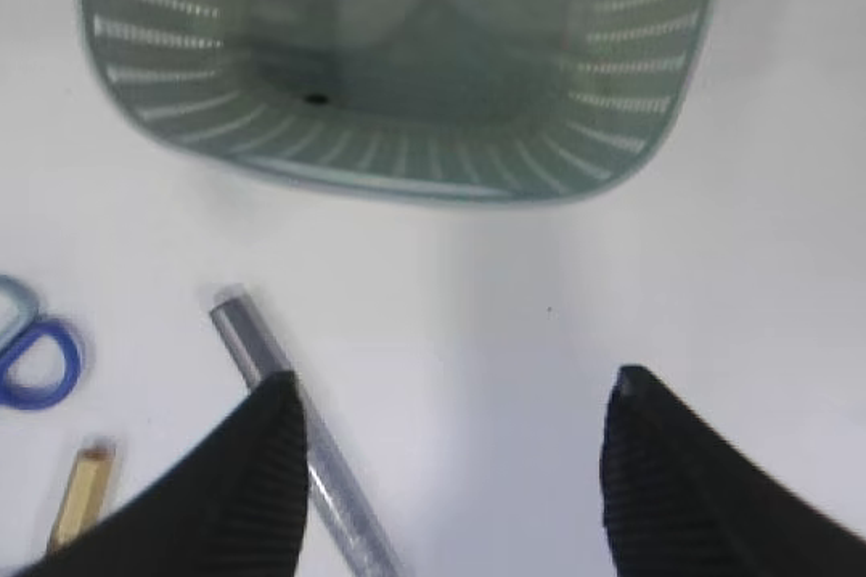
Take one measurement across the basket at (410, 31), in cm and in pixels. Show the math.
Physical size ~ 15.3 cm
Edges: (85, 36), (702, 36)
Size in the image = 702 - 85 = 617 px
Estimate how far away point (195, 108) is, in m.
0.231
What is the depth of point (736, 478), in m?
0.086
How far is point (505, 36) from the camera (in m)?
0.280
